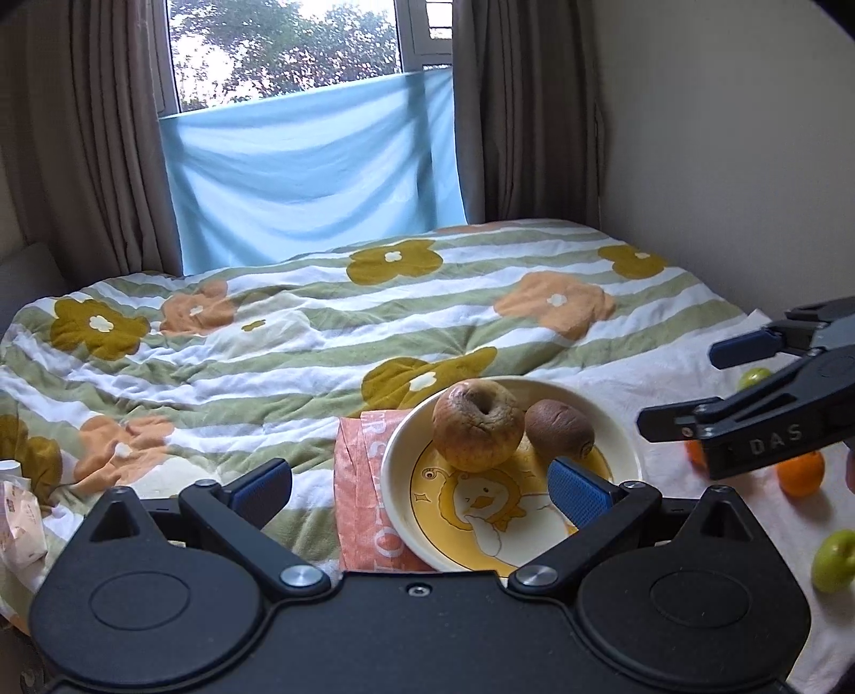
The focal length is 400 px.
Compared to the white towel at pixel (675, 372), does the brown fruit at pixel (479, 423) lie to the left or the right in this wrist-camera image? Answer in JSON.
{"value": "left"}
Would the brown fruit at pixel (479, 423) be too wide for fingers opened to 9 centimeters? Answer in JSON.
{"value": false}
